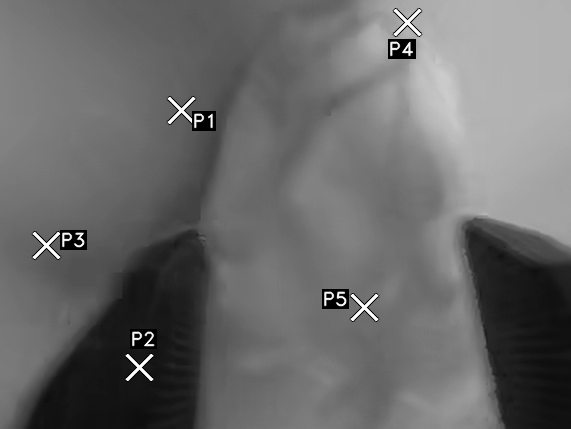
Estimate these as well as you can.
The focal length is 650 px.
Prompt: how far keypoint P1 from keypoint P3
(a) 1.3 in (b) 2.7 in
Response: a

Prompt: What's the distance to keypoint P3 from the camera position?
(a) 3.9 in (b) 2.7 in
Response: a

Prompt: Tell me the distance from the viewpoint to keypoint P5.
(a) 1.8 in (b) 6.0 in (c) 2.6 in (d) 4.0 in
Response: d

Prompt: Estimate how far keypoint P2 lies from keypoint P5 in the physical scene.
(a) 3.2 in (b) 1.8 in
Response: b

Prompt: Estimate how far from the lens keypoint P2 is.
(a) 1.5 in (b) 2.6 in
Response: b

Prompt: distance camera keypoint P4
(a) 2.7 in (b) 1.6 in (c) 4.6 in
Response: c

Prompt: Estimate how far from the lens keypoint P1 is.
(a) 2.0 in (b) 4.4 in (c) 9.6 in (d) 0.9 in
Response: b

